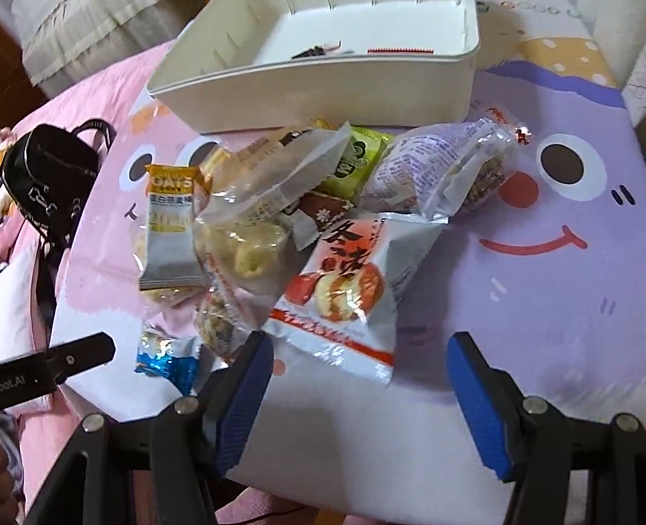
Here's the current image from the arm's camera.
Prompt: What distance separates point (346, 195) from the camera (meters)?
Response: 0.249 meters

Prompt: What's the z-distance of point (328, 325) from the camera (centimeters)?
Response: 18.7 centimeters

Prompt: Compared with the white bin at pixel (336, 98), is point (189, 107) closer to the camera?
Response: no

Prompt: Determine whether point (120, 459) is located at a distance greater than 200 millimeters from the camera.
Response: no

